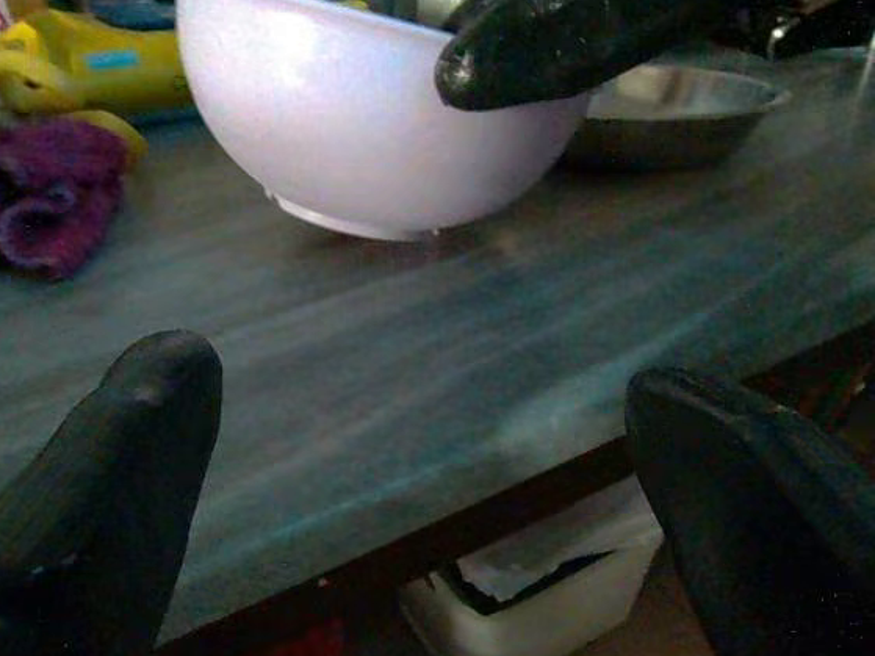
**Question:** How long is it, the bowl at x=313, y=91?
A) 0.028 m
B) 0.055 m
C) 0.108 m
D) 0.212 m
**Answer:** C

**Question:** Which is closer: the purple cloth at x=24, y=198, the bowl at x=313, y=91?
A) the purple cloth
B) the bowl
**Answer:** B

